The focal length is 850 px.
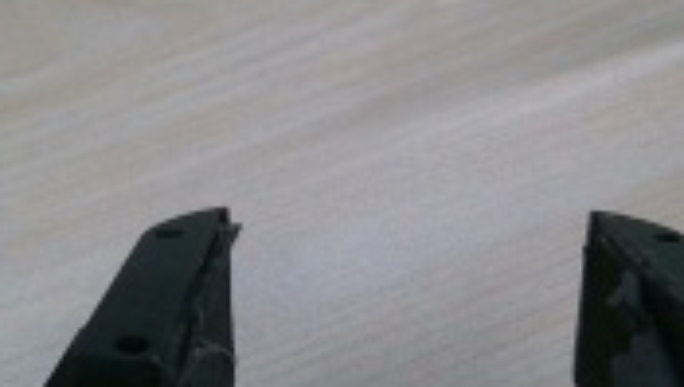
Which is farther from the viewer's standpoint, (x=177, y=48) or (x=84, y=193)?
(x=177, y=48)

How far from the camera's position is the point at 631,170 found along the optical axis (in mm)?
167

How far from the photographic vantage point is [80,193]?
151 millimetres

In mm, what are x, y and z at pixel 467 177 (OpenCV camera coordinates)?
(24, -3, 162)

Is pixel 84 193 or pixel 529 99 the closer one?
pixel 84 193

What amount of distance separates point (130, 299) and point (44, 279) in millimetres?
67

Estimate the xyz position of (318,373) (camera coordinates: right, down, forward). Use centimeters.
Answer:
(-0.4, 2.9, 13.7)

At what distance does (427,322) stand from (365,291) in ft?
0.039

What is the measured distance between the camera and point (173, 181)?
0.155 meters

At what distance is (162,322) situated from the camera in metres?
0.077

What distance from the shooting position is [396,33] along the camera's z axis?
18.1 cm

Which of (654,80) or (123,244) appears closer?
(123,244)

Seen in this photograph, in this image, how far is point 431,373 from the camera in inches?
5.47

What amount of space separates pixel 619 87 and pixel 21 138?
0.120m

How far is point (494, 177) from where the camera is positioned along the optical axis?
0.533ft

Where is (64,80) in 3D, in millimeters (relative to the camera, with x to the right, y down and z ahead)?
(-54, -22, 165)

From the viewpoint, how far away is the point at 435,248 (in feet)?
0.500

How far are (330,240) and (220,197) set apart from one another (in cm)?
2.1

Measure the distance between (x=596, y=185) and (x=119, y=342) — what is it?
4.50 inches

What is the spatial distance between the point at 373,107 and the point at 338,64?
1.3 cm

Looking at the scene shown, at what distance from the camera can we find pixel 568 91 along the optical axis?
177mm
